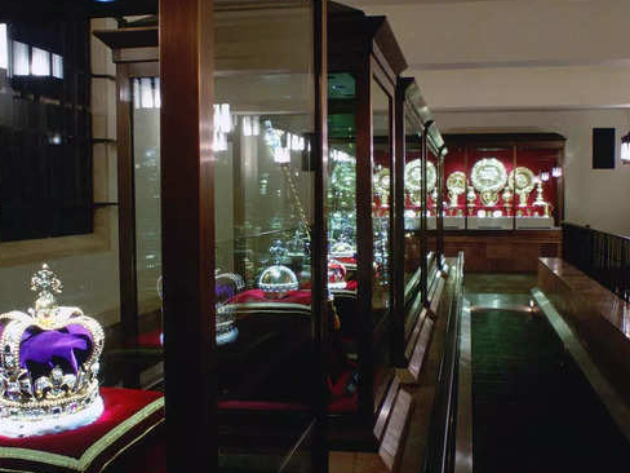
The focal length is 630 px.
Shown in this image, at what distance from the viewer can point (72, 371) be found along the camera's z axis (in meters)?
1.93

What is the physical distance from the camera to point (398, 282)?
451 centimetres

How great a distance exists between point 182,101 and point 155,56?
236 centimetres

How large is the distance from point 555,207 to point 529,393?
11783 millimetres

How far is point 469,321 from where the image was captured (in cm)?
801

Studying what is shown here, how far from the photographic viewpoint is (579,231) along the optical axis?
1035 cm

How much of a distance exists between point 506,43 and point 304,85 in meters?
5.42

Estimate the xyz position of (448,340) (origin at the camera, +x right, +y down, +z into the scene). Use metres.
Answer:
(0.98, 0.76, 4.64)

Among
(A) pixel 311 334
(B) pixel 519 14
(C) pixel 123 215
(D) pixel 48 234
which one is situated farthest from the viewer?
(B) pixel 519 14

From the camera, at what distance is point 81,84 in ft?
19.6

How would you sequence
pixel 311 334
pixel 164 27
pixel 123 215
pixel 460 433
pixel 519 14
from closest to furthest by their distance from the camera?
pixel 164 27, pixel 311 334, pixel 123 215, pixel 460 433, pixel 519 14

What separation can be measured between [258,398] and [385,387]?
1.62 metres

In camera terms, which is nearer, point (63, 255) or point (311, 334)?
point (311, 334)

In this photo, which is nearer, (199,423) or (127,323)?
(199,423)

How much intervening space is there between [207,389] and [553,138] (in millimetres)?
16741

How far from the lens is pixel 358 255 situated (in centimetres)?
321

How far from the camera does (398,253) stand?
14.6ft

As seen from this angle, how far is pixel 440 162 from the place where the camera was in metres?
10.5

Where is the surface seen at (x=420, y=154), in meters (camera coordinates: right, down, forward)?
(1.14, -0.89, 6.76)

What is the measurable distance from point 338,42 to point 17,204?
3380 mm

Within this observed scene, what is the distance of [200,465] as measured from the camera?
3.66ft

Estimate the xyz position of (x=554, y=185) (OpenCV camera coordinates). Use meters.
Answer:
(6.48, -1.38, 16.91)

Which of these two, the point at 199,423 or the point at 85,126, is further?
the point at 85,126
